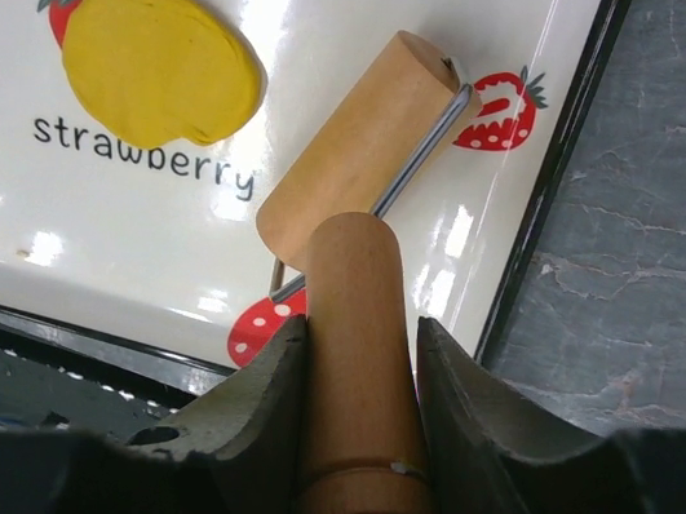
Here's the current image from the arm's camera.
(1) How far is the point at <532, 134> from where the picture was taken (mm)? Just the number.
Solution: 214
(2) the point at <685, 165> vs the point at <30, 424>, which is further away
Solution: point at <30, 424>
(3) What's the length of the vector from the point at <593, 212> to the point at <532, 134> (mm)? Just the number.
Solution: 46
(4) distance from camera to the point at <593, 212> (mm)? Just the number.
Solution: 230
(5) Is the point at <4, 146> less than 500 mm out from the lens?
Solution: Yes.
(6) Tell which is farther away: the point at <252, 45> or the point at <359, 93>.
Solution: point at <252, 45>
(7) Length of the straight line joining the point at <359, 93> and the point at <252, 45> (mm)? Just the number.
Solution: 66
